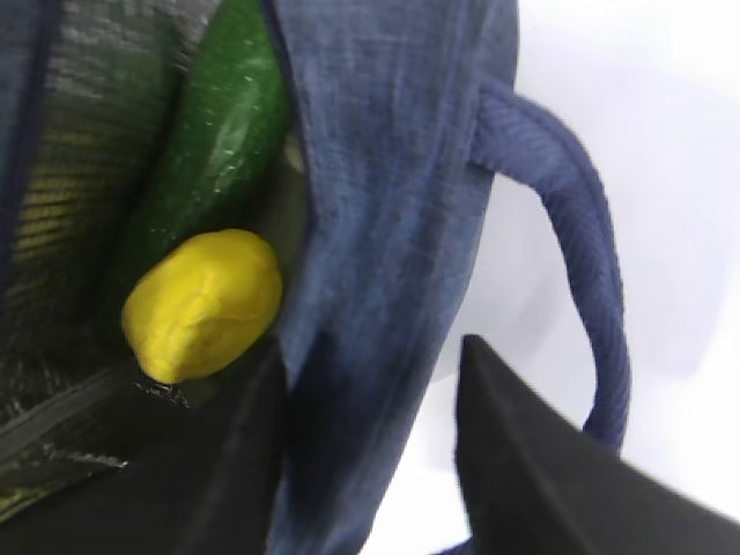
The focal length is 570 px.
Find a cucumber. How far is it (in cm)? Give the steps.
Location: (232, 120)
Opposite edges: (158, 164), (248, 202)
Size in the image = sqrt((248 - 158)^2 + (202 - 164)^2) = 98 px
True size ≈ 3.6 cm
Distance = focal length * true size / size in the image = 570 * 3.6 / 98 = 20.9 cm
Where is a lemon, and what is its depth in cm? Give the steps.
Location: (206, 301)
Opposite edges: (138, 359), (271, 251)
Size in the image = sqrt((271 - 138)^2 + (359 - 251)^2) = 171 px
True size ≈ 5.7 cm
Distance = focal length * true size / size in the image = 570 * 5.7 / 171 = 19.0 cm
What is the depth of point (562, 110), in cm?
24.9
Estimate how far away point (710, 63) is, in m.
0.221
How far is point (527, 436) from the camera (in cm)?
8.1
